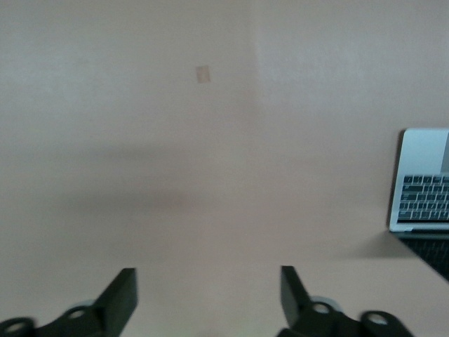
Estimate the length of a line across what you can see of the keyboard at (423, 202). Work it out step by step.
True size ≈ 9.9 cm
Edges: (423, 175), (423, 222)
Apparent size = 222 − 175 = 47 px
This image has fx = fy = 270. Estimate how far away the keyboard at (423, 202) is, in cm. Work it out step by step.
Depth = focal length × true size ÷ apparent size = 270 × 9.9 ÷ 47 = 56.9 cm
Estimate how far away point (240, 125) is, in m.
0.51
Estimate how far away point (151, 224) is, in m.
0.56
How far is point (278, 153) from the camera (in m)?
0.53
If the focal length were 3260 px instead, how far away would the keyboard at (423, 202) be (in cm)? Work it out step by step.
Depth = focal length × true size ÷ apparent size = 3260 × 9.9 ÷ 47 = 686.7 cm
